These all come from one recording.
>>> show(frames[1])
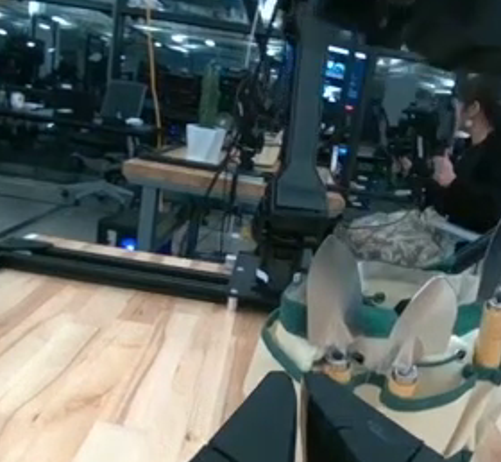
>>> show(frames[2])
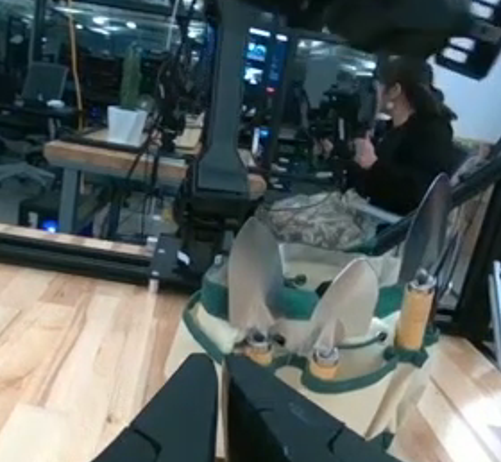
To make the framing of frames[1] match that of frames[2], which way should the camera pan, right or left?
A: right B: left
A
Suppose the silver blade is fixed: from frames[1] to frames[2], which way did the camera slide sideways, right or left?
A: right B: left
A
